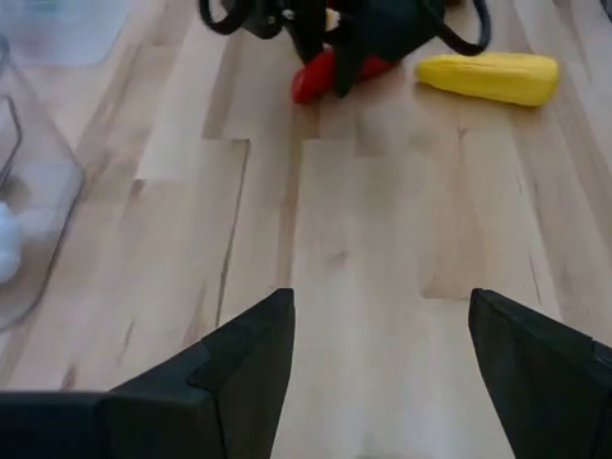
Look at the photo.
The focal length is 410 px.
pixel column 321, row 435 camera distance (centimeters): 23
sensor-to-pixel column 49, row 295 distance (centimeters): 29
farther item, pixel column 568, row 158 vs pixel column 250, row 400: pixel column 568, row 158
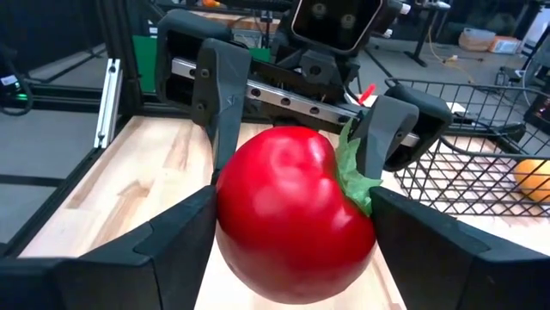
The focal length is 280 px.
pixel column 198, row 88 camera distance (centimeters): 16
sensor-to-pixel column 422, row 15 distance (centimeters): 420
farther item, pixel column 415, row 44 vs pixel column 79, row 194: pixel column 415, row 44
